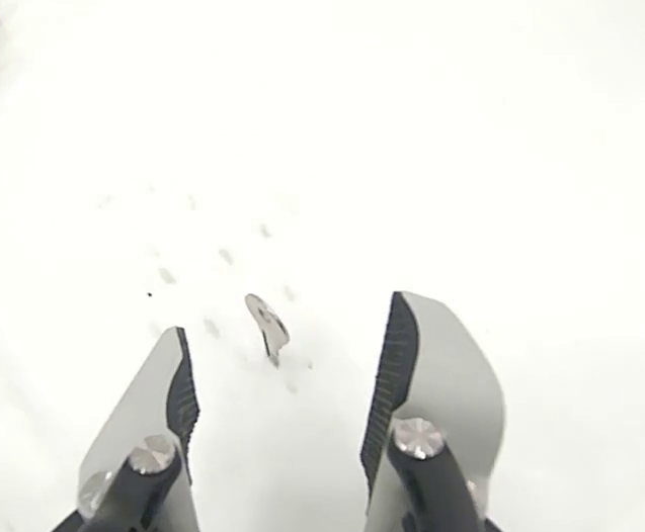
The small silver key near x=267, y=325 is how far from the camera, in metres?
0.170

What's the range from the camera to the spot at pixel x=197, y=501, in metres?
0.149

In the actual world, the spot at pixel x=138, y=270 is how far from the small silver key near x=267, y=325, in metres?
0.060

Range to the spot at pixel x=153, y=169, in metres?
0.207

